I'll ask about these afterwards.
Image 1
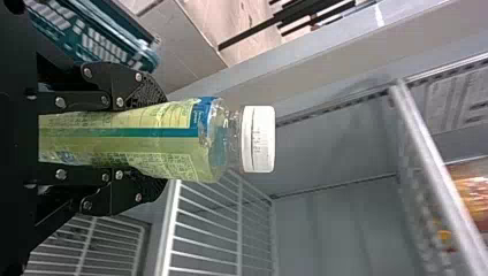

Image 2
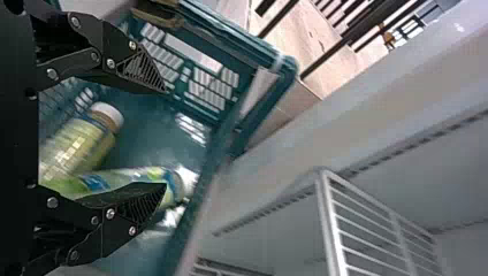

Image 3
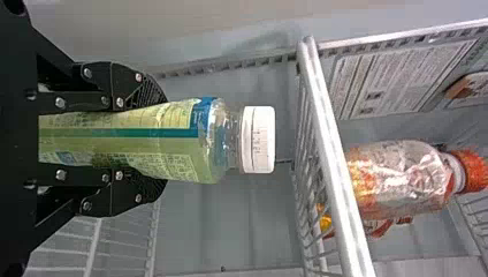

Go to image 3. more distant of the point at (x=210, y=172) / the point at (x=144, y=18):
The point at (x=144, y=18).
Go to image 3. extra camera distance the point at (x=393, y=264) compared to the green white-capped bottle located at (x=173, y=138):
276 millimetres.
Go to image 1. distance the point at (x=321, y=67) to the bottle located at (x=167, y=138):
198 millimetres.
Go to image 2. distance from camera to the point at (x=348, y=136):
268 millimetres.
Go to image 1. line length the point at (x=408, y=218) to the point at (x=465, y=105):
255 millimetres.
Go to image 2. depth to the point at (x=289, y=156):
298 millimetres.
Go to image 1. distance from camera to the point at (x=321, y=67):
269 millimetres.
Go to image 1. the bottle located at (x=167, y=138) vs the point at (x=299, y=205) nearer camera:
The bottle located at (x=167, y=138).
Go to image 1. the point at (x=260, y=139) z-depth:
139 millimetres.
